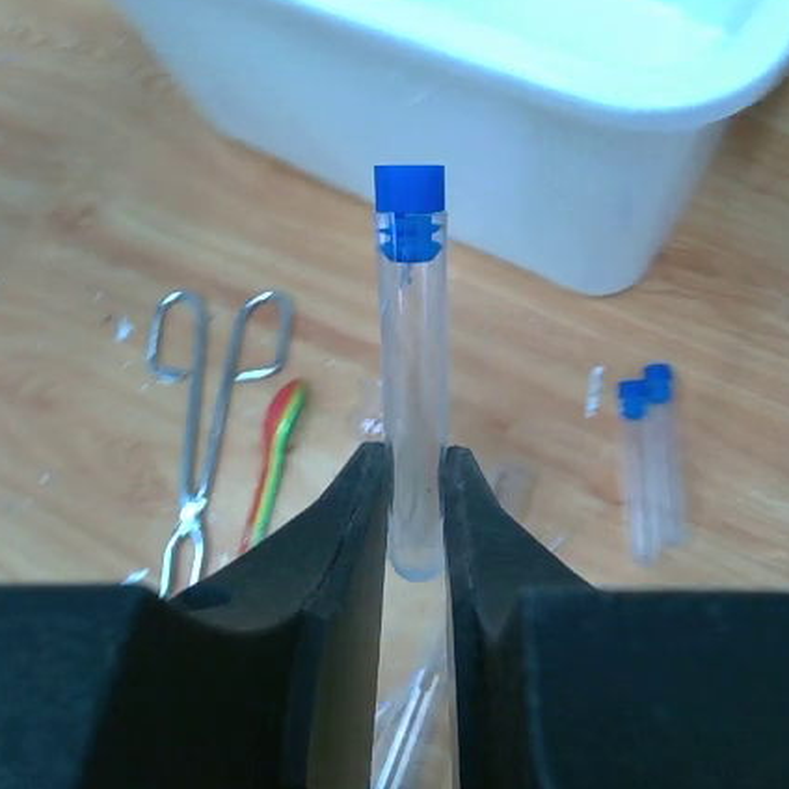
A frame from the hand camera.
Prompt: From the image, estimate how long the blue-capped tube at column 410, row 192 really is. Report lengths in centimeters. Leave out the unit.
Response: 8.1

Prompt: Width of the blue-capped tube at column 410, row 192 please. Report lengths in centimeters. Leave out the unit.
Response: 1.2

Prompt: Estimate how far the metal tweezers at column 196, row 495 lies from the blue-capped tube at column 410, row 192 in the physical scene. Report lengths in centimeters. Leave out the unit.
Response: 27.4

